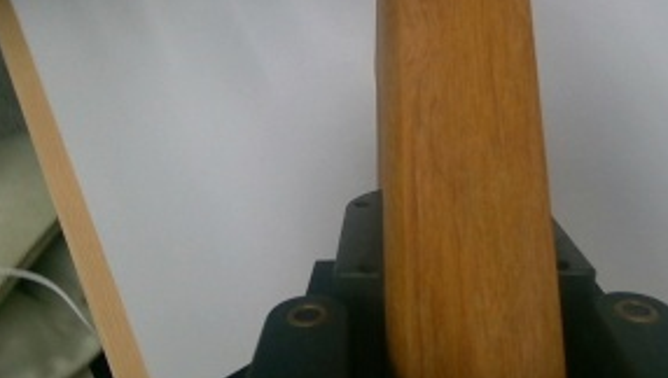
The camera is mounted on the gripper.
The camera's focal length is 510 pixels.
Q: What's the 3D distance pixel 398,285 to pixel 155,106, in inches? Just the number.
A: 8.8
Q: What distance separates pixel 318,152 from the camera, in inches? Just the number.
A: 9.5
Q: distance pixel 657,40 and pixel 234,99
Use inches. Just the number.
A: 7.9
